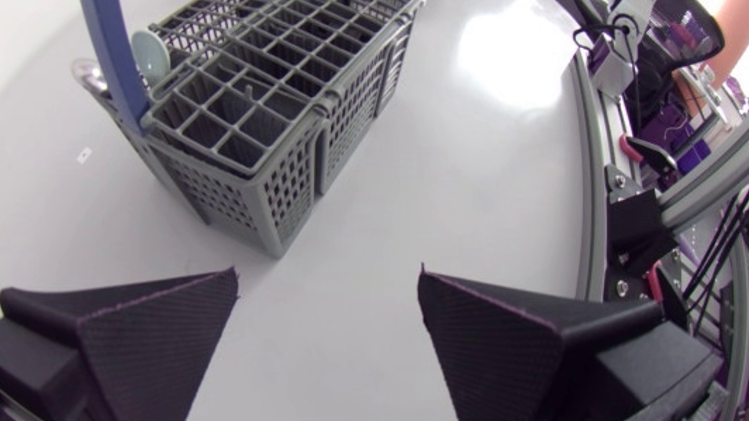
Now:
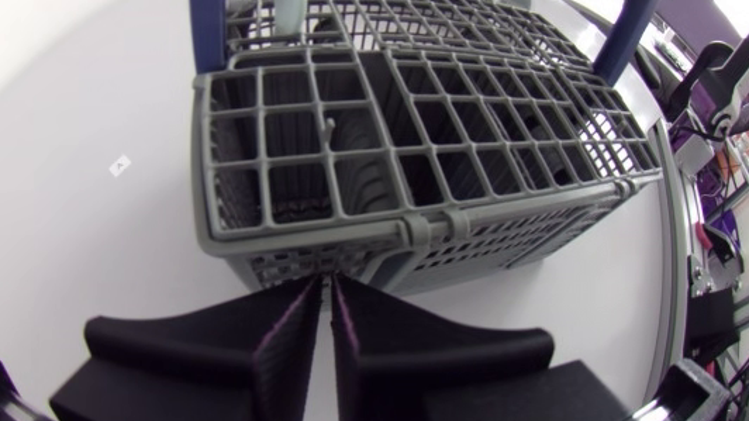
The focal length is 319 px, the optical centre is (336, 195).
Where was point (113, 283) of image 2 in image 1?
[85, 238]
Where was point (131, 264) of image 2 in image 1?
[97, 221]
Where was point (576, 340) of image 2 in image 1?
[465, 244]
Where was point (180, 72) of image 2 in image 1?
hidden
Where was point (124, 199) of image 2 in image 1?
[89, 177]
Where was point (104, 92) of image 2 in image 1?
[67, 103]
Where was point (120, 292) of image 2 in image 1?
[90, 242]
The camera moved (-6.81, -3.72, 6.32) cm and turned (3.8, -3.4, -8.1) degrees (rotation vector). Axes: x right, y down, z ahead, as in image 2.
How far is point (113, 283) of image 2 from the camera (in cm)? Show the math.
Same point in image 1: (85, 238)
Lens distortion: too large to triangulate
Depth ≈ 17.1 cm
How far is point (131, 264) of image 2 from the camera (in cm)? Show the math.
Same point in image 1: (97, 221)
Lens distortion: too large to triangulate
Depth ≈ 18.0 cm
